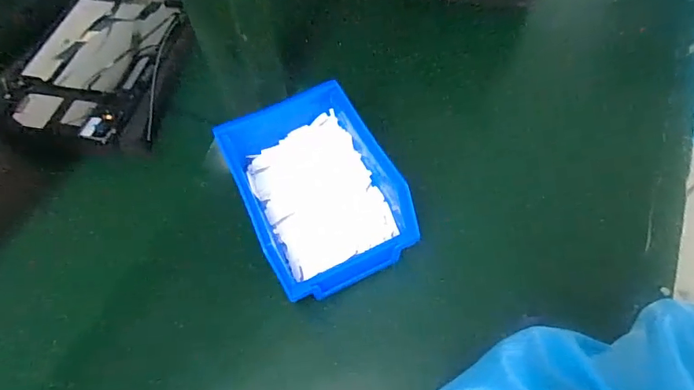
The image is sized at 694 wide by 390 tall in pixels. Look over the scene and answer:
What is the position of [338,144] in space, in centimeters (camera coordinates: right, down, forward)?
(-0.7, -4.2, 38.7)

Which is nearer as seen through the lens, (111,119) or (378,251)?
(378,251)

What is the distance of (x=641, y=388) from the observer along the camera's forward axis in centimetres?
25.1

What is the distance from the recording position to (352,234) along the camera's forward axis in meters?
0.357

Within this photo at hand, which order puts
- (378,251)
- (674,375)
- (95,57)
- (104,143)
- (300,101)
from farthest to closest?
(95,57) > (104,143) > (300,101) > (378,251) > (674,375)

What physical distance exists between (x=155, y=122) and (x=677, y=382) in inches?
17.70

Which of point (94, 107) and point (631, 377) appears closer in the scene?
point (631, 377)

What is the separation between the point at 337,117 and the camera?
1.269 feet

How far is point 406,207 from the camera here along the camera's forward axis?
0.332 m

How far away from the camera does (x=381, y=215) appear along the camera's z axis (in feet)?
1.187

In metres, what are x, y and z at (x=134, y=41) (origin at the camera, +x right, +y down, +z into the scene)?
(-0.234, -0.169, 0.512)

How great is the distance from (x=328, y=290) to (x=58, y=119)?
314 mm

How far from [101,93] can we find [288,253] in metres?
0.269

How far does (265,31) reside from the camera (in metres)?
0.524

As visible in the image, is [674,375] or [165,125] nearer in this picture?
[674,375]

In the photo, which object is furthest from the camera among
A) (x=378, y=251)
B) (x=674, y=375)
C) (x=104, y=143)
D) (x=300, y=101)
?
(x=104, y=143)

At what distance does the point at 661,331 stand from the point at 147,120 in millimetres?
443

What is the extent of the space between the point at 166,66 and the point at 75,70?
3.64 inches

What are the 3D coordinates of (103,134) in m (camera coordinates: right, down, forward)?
(-0.226, -0.057, 0.432)

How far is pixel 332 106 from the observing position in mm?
385

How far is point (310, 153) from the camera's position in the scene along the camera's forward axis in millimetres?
387

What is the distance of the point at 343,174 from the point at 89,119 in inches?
10.04

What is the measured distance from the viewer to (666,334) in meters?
0.267
